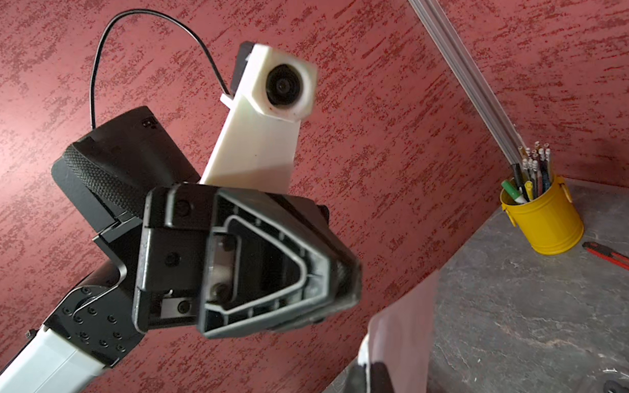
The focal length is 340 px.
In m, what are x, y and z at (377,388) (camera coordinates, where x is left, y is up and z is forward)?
(-0.016, -0.043, 0.082)

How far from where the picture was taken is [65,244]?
0.673m

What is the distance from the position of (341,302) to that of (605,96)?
56.9 cm

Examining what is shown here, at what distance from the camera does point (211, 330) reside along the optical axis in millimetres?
161

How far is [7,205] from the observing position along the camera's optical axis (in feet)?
2.137

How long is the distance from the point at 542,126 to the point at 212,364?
812mm

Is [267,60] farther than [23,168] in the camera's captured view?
No

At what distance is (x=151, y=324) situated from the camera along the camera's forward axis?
172mm

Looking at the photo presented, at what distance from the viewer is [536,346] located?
1.539ft

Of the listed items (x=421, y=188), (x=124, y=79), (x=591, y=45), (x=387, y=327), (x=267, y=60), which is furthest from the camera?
(x=421, y=188)

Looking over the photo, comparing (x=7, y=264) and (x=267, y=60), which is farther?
(x=7, y=264)

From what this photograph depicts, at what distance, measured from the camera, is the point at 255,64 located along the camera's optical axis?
0.607ft

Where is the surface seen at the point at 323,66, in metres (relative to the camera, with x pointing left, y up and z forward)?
(-0.022, 0.240, 0.678)

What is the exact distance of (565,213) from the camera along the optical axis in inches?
20.34

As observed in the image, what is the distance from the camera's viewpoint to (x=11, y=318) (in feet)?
2.243

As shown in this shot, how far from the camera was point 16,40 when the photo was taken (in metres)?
0.613

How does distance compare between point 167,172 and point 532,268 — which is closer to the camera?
point 167,172

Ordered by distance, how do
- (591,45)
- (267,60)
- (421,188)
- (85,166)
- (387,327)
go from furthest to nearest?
(421,188), (591,45), (85,166), (267,60), (387,327)

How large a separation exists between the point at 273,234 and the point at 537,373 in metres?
0.492

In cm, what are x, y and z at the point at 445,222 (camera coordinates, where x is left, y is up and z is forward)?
(-30.9, -5.6, 77.0)

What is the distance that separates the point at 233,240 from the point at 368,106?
1.924 feet

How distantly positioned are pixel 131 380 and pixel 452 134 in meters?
0.808

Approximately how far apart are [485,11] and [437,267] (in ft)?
1.676
